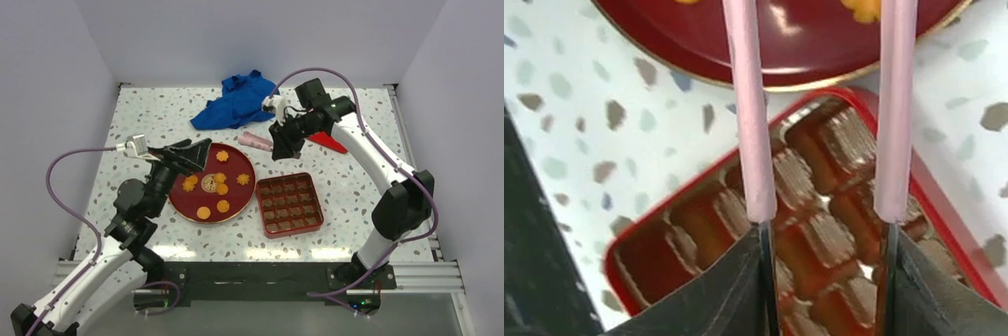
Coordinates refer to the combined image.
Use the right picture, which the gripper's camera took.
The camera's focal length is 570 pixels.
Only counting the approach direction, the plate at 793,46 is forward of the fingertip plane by nineteen centimetres.
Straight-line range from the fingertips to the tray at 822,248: nineteen centimetres.
